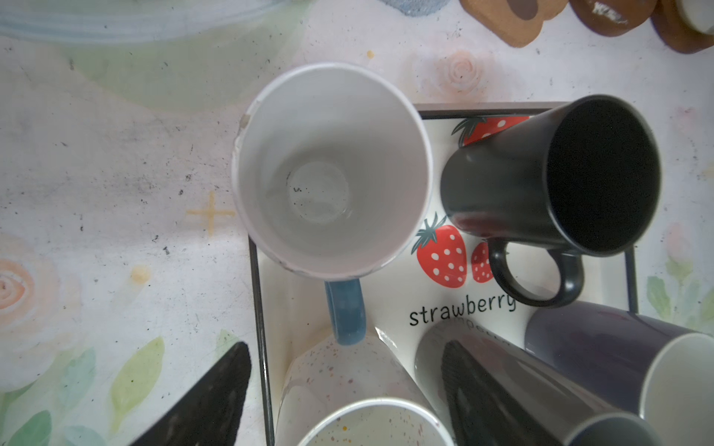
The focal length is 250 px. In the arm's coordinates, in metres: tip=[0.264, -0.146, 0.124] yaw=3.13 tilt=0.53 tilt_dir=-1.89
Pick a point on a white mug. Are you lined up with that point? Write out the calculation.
White mug: pixel (348, 385)
Spot straight below the gripper: (336, 331)
Offset right in the picture ≈ 0.006 m
Offset up in the picture ≈ -0.027 m
Picture right, in the arm's axes = (cos(yaw), sin(yaw)) = (cos(3.13), sin(3.13)) = (-1.000, 0.012)
Picture up, in the arm's axes = (-sin(yaw), cos(yaw)) = (-0.012, -1.000)
Move = offset right · picture right + offset up · picture up = 0.006 · (-1.000, 0.012) + (-0.027) · (-0.012, -1.000) = (-0.006, 0.027) m
New position = tip + move = (0.264, -0.146) + (-0.006, 0.027) = (0.258, -0.119) m
Length of the move = √((-0.006)² + 0.027²) = 0.028 m
Lined up (within 0.02 m)? 0.028 ≥ 0.02, so no
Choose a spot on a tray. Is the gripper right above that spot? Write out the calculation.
Tray: pixel (259, 309)
Spot straight below the gripper: (336, 331)
Offset right in the picture ≈ -0.048 m
Offset up in the picture ≈ -0.012 m, ignoring height (the point only appears above the landing spot because of the viewpoint)
Picture right, in the arm's axes = (cos(yaw), sin(yaw)) = (cos(3.13), sin(3.13)) = (-1.000, 0.012)
Picture up, in the arm's axes = (-sin(yaw), cos(yaw)) = (-0.012, -1.000)
Move = offset right · picture right + offset up · picture up = -0.048 · (-1.000, 0.012) + (-0.012) · (-0.012, -1.000) = (0.048, 0.011) m
New position = tip + move = (0.264, -0.146) + (0.048, 0.011) = (0.312, -0.135) m
Length of the move = √(0.048² + 0.011²) = 0.049 m
Lined up (within 0.02 m)? 0.049 ≥ 0.02, so no
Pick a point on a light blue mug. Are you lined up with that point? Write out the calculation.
Light blue mug: pixel (332, 170)
Spot straight below the gripper: (336, 331)
Offset right in the picture ≈ 0.008 m
Offset up in the picture ≈ 0.088 m
Picture right, in the arm's axes = (cos(yaw), sin(yaw)) = (cos(3.13), sin(3.13)) = (-1.000, 0.012)
Picture up, in the arm's axes = (-sin(yaw), cos(yaw)) = (-0.012, -1.000)
Move = offset right · picture right + offset up · picture up = 0.008 · (-1.000, 0.012) + 0.088 · (-0.012, -1.000) = (-0.009, -0.088) m
New position = tip + move = (0.264, -0.146) + (-0.009, -0.088) = (0.255, -0.234) m
Length of the move = √((-0.009)² + (-0.088)²) = 0.088 m
Lined up (within 0.02 m)? 0.088 ≥ 0.02, so no
